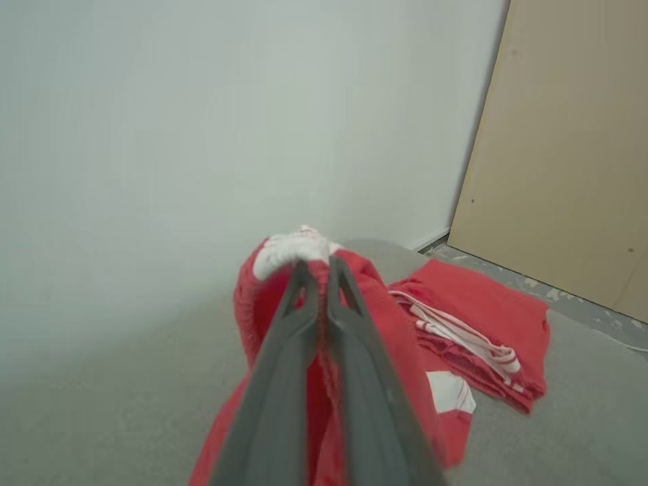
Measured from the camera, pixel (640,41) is 86 cm away.
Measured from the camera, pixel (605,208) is 106 cm away.
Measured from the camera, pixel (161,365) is 28 cm away.
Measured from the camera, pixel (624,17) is 87 cm away.
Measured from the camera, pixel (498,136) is 119 cm away.
